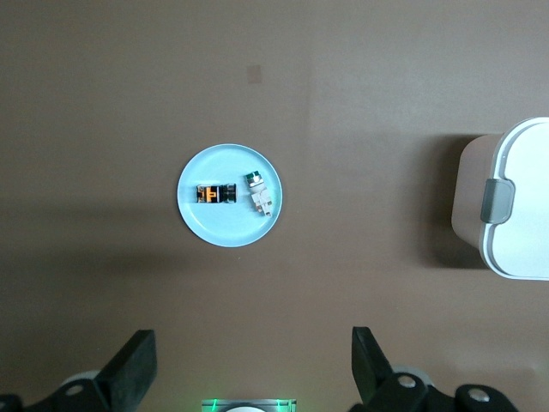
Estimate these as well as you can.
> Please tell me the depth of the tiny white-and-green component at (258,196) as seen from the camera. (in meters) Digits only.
0.574
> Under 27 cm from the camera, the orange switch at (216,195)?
no
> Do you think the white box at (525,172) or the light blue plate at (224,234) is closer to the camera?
white box
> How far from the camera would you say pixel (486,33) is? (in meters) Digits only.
0.566
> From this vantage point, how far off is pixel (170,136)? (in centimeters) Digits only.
57.9
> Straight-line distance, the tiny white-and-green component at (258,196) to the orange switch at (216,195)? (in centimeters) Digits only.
7.6
